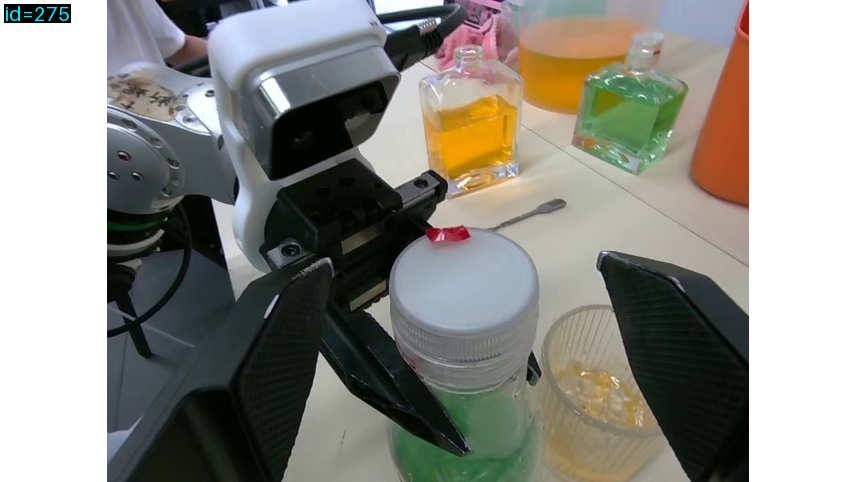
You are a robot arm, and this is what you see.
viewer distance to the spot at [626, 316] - 9.1 cm
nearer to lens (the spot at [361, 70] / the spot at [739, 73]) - The spot at [361, 70]
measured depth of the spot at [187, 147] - 19.2 cm
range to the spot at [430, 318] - 10.4 cm
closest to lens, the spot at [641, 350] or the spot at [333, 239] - The spot at [641, 350]
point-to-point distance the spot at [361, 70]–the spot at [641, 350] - 9.5 cm
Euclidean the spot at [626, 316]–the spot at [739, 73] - 35.5 cm
